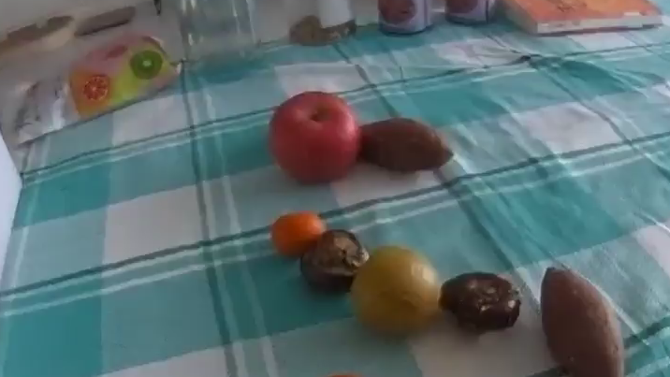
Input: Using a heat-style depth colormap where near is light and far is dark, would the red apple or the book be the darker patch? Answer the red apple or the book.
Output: the book
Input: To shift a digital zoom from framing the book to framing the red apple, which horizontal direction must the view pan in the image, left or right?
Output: left
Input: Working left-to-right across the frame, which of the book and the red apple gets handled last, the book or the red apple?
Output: the book
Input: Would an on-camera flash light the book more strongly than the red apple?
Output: no
